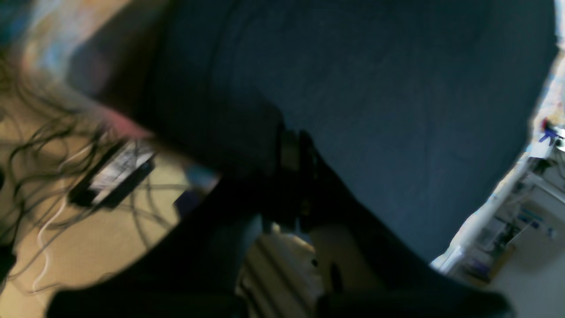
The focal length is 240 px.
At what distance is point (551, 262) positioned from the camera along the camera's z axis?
1.40 metres

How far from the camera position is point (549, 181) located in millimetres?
1291

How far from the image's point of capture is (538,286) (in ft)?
4.65

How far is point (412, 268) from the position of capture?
57 mm

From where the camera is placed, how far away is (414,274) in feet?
0.18
